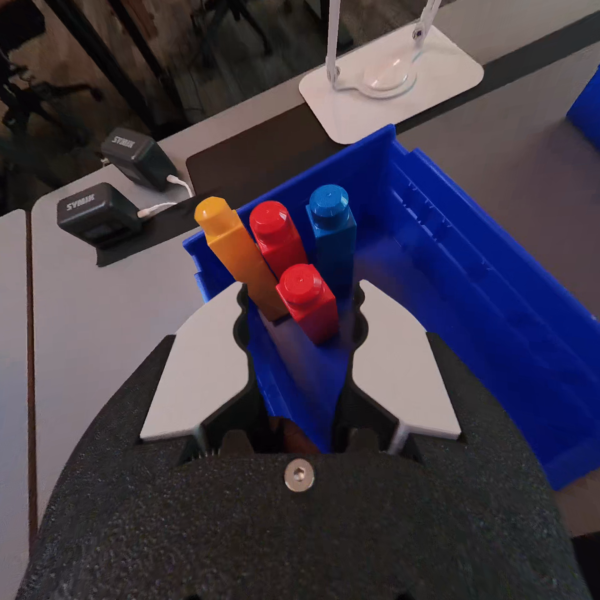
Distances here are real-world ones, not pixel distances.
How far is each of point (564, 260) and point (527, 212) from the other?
63 millimetres

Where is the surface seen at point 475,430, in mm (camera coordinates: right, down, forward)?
(42, 31, 60)

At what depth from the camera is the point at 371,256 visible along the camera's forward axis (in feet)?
0.96

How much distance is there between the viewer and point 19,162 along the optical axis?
0.40 metres

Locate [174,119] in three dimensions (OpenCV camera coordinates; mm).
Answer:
(-749, -1073, 1499)

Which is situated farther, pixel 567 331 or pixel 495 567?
pixel 567 331

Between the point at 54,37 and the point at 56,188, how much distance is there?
298.8cm

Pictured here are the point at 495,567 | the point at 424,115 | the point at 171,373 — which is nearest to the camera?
the point at 495,567

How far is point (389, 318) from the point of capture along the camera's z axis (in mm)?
97

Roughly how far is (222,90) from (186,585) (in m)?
2.02

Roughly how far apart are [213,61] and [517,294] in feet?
7.23

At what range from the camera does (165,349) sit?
0.09 meters

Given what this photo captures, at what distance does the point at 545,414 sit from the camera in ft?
0.68

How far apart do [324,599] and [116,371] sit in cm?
35.3

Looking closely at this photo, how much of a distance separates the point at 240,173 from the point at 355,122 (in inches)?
7.02

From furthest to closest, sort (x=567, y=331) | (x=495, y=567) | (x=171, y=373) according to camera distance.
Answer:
(x=567, y=331) → (x=171, y=373) → (x=495, y=567)

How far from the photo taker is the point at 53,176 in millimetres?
440

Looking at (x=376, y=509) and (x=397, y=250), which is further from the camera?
(x=397, y=250)

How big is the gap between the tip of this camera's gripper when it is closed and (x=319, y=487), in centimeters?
10.6

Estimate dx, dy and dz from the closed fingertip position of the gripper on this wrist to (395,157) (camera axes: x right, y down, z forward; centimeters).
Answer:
(8.7, -12.1, 8.5)

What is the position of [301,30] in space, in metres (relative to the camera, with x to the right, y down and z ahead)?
(0.007, -1.663, 1.551)

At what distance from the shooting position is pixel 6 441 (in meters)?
0.30

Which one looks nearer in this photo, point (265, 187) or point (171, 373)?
point (171, 373)

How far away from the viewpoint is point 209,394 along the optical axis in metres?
0.07

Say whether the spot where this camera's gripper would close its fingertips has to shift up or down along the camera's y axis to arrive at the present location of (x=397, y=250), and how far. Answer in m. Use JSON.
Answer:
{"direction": "up", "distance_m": 0.048}

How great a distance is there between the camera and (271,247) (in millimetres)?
186

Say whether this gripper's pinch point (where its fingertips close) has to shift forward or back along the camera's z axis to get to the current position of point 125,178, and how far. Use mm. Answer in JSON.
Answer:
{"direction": "forward", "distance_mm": 258}
